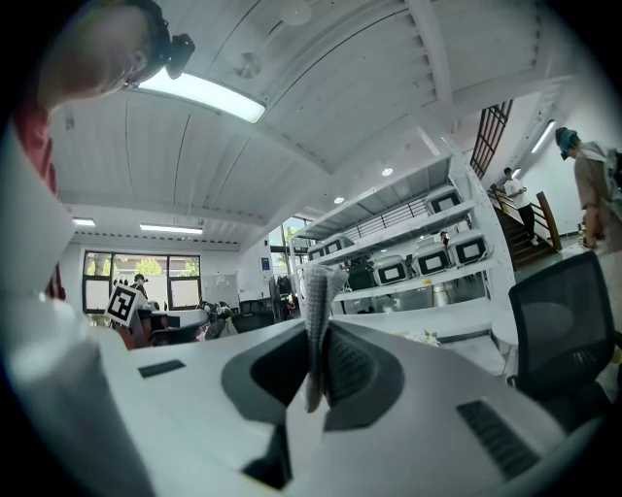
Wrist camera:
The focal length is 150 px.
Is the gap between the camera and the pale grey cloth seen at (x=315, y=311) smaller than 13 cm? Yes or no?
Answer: yes
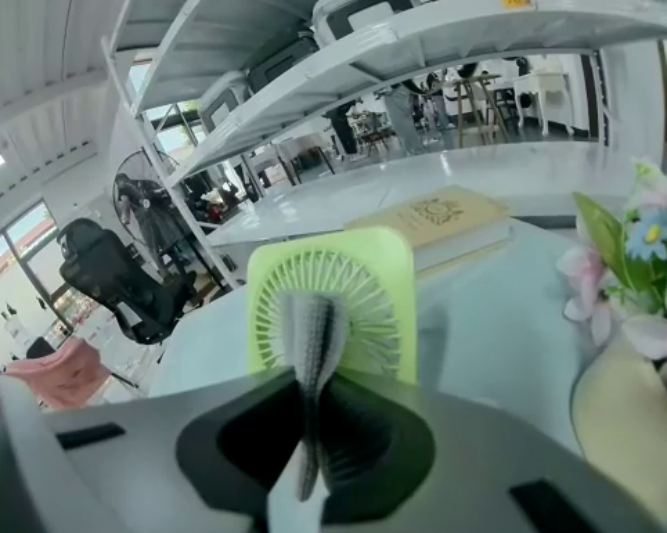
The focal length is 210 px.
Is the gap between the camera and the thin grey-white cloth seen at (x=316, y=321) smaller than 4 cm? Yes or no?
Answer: no
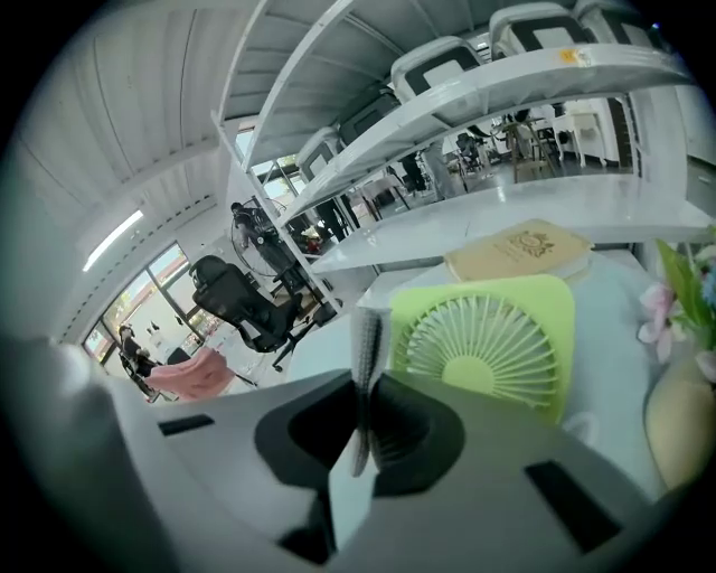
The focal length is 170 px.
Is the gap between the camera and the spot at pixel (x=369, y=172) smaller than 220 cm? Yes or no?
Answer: yes
